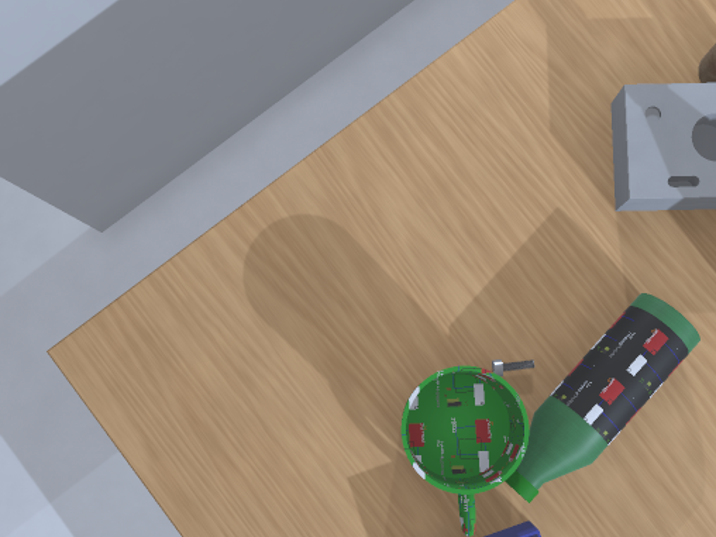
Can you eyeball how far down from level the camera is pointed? 80 degrees
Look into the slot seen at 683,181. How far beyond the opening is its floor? 0.02 m
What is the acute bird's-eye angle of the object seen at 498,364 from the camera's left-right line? 7 degrees
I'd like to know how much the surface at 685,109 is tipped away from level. 0 degrees
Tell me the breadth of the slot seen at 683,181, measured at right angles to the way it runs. 0.01 m
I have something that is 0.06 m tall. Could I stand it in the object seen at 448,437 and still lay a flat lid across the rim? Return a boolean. true
